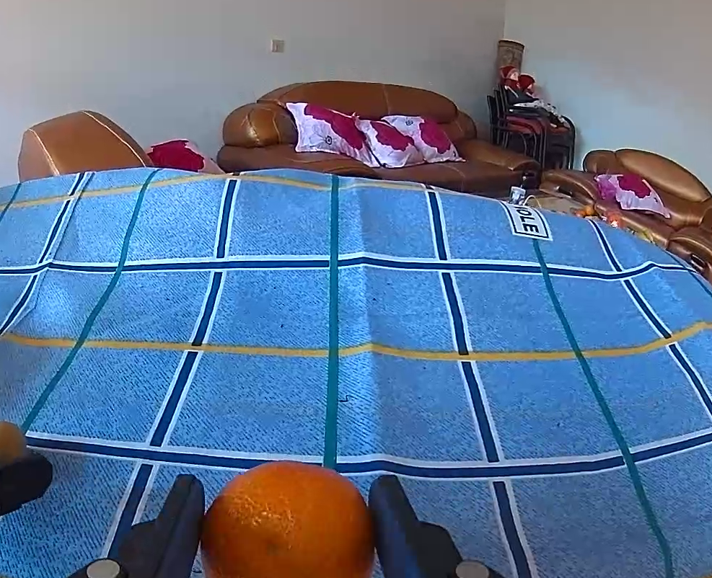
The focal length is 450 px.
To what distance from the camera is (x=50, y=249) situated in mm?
296

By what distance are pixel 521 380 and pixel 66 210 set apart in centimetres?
37.1

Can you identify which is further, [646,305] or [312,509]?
[646,305]

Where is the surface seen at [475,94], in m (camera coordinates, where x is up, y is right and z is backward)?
(1.861, 1.171, -3.821)

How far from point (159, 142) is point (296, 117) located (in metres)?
0.800

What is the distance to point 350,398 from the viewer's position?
0.210 m

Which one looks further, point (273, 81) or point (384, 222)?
point (273, 81)

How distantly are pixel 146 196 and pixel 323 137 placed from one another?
2.100 m

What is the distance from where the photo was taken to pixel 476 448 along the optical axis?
191 mm

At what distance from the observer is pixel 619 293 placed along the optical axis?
11.69 inches

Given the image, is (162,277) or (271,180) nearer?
(162,277)

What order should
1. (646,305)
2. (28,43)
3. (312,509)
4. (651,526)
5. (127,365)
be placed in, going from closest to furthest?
(312,509) → (651,526) → (127,365) → (646,305) → (28,43)

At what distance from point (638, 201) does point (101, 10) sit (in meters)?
3.436

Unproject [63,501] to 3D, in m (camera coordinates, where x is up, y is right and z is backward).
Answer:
(-0.084, -0.119, -0.138)

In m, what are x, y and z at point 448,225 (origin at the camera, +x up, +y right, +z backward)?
(0.048, 0.069, -0.325)

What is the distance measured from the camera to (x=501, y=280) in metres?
0.298

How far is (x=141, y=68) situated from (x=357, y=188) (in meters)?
2.397

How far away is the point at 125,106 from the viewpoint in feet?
6.899

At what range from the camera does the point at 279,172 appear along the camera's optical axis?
34.7 centimetres

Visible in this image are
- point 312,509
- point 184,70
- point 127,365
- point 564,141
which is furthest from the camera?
point 564,141

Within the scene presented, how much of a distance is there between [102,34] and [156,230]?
7.778ft

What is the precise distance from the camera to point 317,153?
2273 mm

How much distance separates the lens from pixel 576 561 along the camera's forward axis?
139mm
